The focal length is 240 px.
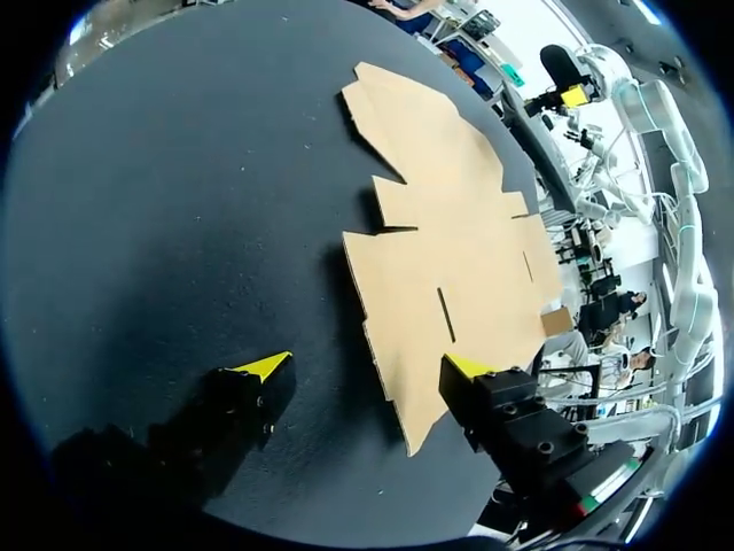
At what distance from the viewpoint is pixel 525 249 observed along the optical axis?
29.1cm

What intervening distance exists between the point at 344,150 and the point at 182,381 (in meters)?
0.18

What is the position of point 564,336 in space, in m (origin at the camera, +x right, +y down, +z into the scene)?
(1.850, 0.634, 1.675)

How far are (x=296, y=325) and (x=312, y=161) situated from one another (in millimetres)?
104

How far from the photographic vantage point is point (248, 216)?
116mm

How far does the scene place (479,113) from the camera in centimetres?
38.7

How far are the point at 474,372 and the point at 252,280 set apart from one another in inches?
4.25

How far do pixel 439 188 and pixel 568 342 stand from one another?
236.7cm

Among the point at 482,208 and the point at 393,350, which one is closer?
the point at 393,350

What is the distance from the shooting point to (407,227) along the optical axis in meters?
0.17

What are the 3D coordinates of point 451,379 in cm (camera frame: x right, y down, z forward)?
(3.6, 4.7, 9.3)

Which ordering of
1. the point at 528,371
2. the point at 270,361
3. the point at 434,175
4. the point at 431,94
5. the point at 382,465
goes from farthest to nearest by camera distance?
the point at 431,94
the point at 528,371
the point at 434,175
the point at 382,465
the point at 270,361

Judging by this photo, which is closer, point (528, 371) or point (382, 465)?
point (382, 465)

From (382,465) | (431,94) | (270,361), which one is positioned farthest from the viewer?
(431,94)

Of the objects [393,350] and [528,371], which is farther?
[528,371]

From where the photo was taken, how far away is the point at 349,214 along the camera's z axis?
15.1cm

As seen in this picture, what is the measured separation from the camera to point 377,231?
159 millimetres

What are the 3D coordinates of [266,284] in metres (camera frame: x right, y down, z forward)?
(-0.051, 0.007, 0.114)

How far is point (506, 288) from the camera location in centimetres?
23.4

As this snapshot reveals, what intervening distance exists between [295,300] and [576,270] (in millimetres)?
5877

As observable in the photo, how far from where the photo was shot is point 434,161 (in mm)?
219

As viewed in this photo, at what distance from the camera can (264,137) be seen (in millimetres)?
131

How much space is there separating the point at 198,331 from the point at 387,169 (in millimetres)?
169
